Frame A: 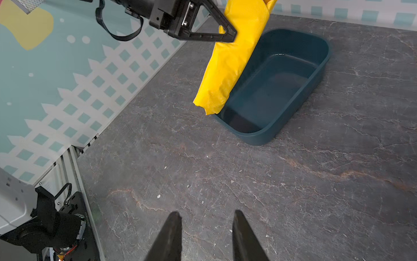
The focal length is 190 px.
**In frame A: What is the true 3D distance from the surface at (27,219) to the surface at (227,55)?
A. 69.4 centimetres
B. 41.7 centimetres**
B

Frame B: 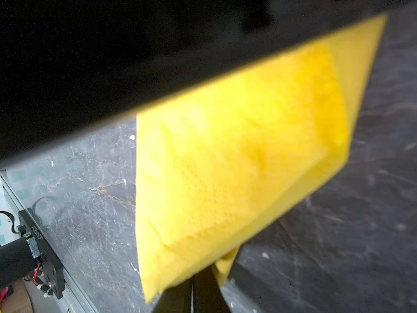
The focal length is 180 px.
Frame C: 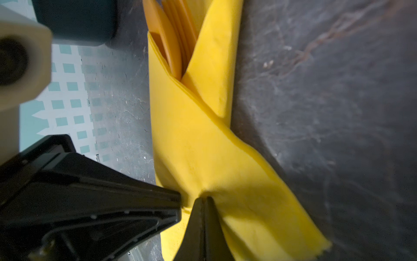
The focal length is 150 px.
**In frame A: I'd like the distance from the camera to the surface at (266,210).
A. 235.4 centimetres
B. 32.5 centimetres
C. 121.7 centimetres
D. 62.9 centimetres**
B

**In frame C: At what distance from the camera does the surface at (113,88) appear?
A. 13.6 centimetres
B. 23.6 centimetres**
B

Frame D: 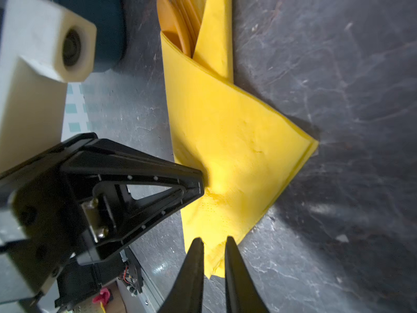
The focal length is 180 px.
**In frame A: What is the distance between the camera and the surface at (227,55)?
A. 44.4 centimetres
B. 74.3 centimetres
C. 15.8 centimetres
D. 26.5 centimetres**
D

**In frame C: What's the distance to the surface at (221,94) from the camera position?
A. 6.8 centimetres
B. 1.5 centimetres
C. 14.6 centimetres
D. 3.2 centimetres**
A

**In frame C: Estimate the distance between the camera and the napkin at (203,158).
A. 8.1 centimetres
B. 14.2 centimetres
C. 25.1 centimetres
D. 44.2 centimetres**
A

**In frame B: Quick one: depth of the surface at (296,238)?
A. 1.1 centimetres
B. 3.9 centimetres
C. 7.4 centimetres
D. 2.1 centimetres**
C

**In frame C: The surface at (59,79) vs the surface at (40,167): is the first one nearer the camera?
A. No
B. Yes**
A

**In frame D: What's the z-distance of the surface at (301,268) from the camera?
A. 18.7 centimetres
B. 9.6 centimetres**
B

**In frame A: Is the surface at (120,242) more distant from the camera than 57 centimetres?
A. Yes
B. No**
B

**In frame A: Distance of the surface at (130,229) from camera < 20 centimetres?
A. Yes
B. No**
B

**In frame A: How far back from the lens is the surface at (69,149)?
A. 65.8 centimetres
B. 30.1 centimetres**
A

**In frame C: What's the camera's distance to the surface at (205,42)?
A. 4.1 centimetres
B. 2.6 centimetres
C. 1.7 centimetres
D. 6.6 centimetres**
D

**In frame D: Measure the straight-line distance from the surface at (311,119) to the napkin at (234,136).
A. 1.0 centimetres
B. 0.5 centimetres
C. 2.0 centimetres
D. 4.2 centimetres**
D

